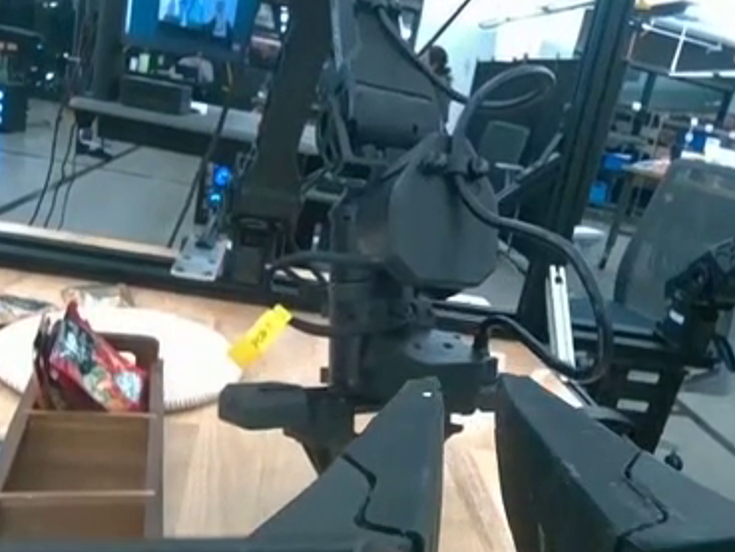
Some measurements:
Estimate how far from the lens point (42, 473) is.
Around 35.1 cm.
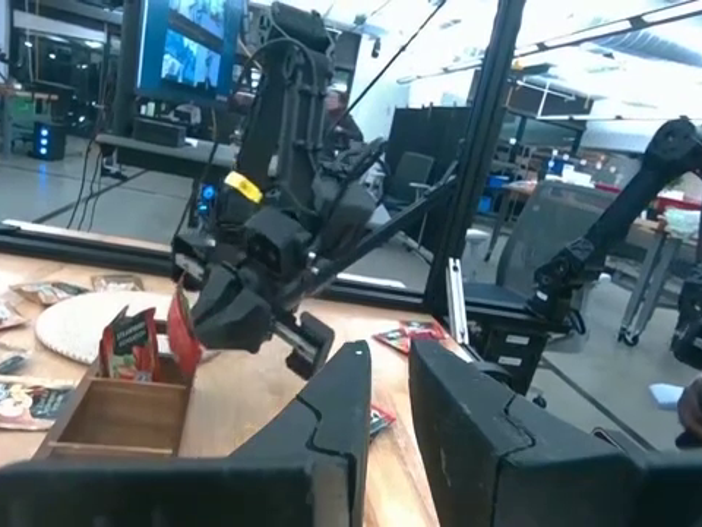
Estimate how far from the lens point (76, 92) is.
Around 447.5 cm.
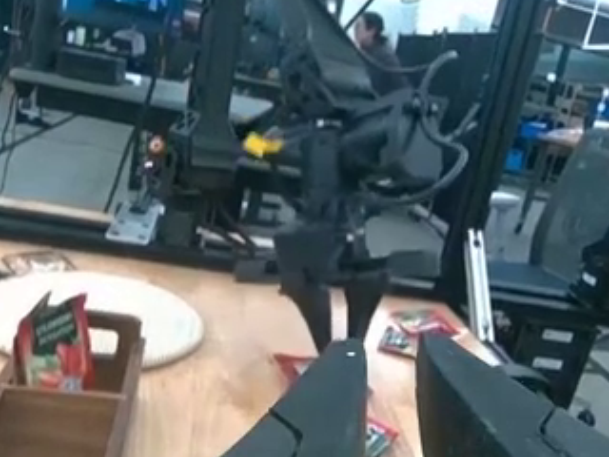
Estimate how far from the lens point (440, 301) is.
Around 80.7 cm.
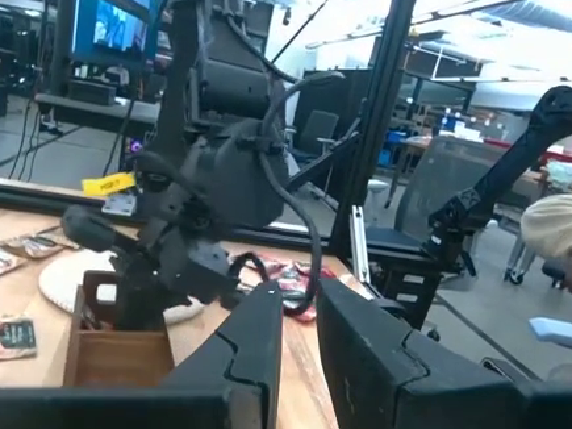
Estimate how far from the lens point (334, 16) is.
Around 449.3 cm.
